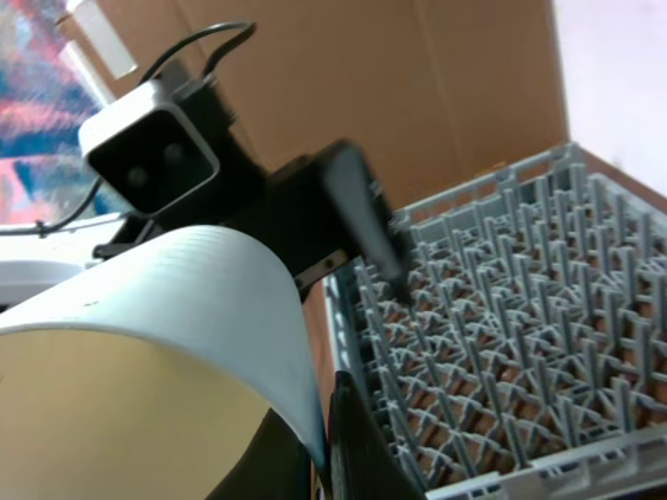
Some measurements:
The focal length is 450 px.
### what depth is the cup at pixel (111, 363) at
A: 107 millimetres B: 50 millimetres
A: 107 millimetres

### What's the camera's distance to the point at (527, 346)?
A: 126 millimetres B: 269 millimetres C: 573 millimetres D: 59 millimetres
C: 573 millimetres

### If I'm looking through this camera, how far away is the point at (623, 432)?
A: 301 millimetres B: 690 millimetres C: 456 millimetres D: 1045 millimetres
C: 456 millimetres

### Camera distance of the point at (542, 428)?
A: 485 millimetres B: 298 millimetres C: 112 millimetres D: 183 millimetres
A: 485 millimetres

### Need depth of the point at (438, 147) from the camera.
A: 460 millimetres B: 928 millimetres
B: 928 millimetres

